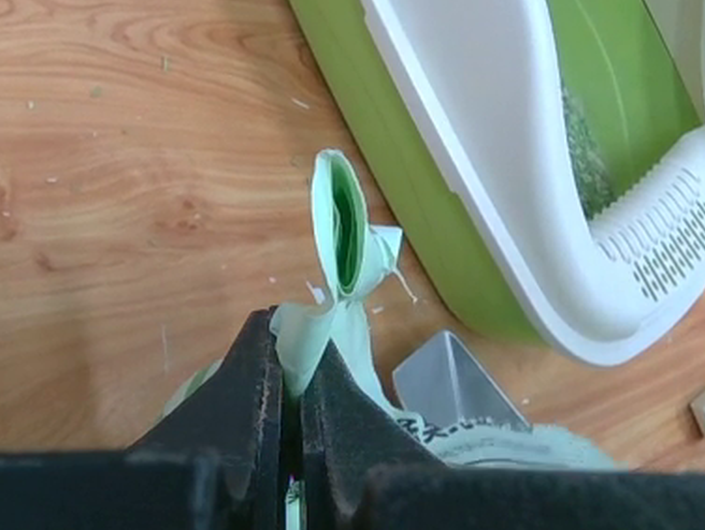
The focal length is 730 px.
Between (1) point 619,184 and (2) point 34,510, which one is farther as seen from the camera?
(1) point 619,184

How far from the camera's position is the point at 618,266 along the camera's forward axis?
41.2 centimetres

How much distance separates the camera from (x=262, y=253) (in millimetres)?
381

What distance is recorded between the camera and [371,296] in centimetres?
41.8

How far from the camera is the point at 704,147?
20.39 inches

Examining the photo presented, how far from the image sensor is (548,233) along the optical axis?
0.37 meters

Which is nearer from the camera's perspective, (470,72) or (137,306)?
(137,306)

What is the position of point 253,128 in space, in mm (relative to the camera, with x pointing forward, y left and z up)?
(397, 55, 75)

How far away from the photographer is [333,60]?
0.41m

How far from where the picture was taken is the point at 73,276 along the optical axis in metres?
0.32

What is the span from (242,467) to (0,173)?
0.28 metres

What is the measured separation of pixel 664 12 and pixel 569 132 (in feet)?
0.34

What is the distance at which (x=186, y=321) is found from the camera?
1.127 feet

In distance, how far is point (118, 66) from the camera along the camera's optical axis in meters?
0.35

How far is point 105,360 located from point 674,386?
449mm

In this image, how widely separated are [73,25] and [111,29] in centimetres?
2.0

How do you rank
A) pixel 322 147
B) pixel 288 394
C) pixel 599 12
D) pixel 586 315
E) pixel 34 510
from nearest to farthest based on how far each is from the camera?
pixel 34 510
pixel 288 394
pixel 586 315
pixel 322 147
pixel 599 12

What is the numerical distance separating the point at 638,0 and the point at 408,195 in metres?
0.27

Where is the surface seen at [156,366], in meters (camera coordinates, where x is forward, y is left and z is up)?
(0.328, 0.090, -0.046)

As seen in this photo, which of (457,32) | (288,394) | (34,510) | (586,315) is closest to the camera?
(34,510)

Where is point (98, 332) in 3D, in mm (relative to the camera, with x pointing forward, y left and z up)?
(316, 112, -30)
